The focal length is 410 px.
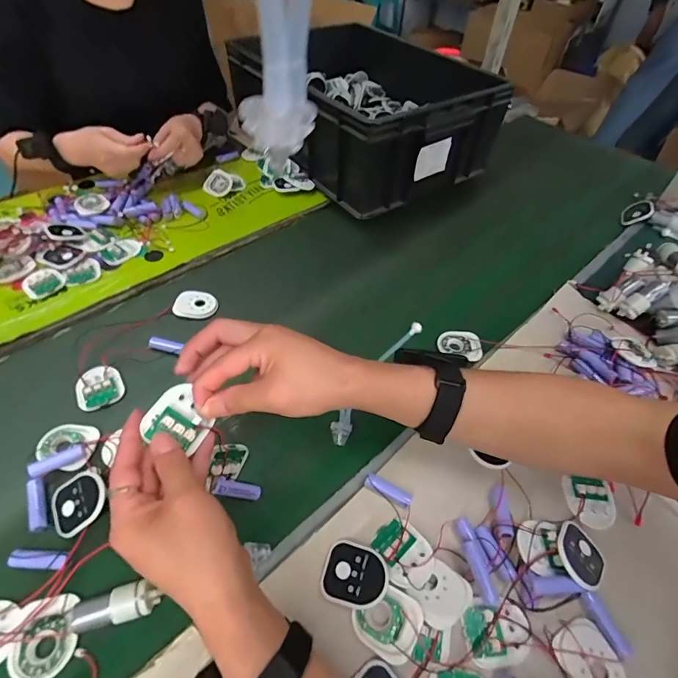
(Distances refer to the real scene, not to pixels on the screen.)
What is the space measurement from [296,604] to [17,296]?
0.546 m

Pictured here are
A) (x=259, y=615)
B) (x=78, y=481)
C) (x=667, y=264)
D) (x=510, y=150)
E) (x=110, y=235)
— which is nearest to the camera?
(x=259, y=615)

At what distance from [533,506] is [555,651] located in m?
0.123

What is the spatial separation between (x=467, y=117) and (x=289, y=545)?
2.334 feet

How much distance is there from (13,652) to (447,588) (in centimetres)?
35.7

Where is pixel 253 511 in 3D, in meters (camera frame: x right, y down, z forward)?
(-0.086, 0.174, 0.413)

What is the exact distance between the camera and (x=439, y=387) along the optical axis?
0.338 metres

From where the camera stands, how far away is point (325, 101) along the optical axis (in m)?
0.647

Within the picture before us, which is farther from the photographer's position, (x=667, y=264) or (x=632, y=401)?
(x=667, y=264)

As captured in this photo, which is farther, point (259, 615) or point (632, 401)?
point (632, 401)

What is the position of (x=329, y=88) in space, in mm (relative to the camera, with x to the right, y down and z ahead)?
(-23, -590, 963)

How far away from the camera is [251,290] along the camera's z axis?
33.10 inches

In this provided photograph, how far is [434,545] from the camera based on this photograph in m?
0.389

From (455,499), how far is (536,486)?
0.093 m

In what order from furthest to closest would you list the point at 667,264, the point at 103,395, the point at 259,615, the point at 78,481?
1. the point at 667,264
2. the point at 103,395
3. the point at 78,481
4. the point at 259,615

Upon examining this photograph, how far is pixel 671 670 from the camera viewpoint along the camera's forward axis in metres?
0.371

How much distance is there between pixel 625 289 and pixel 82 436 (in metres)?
0.726

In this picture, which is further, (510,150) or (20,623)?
(510,150)

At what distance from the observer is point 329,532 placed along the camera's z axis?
0.397 metres

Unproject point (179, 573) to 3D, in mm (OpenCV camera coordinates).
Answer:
(-103, 151, 264)

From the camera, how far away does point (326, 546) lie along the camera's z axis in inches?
15.32

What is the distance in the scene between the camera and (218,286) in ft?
2.652

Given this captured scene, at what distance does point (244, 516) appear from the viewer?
40.7cm
